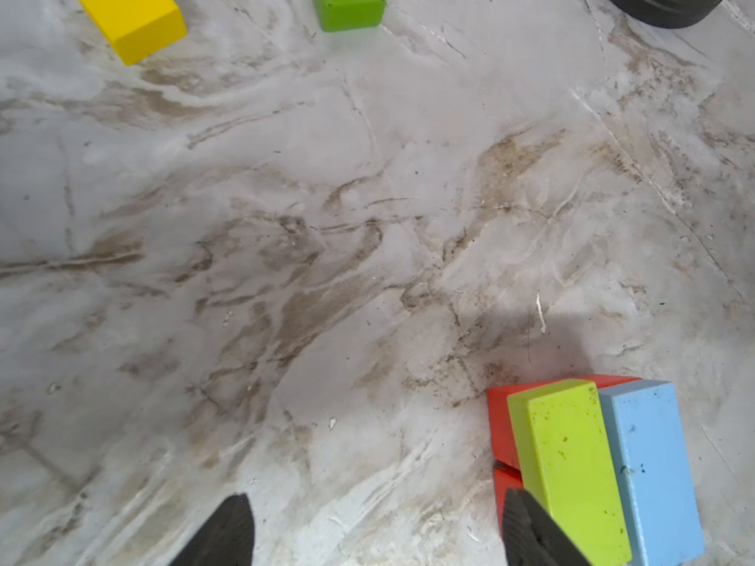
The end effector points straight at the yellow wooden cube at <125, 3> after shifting 9.9 centimeters left and 10.8 centimeters up.
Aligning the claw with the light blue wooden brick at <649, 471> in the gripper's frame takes 10.2 centimeters right and 4.0 centimeters down.
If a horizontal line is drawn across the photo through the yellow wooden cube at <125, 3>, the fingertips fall below it.
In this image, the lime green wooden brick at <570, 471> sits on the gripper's right.
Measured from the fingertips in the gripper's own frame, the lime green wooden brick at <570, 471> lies 6.8 centimeters right, 3.3 centimeters down and 4.1 centimeters forward.
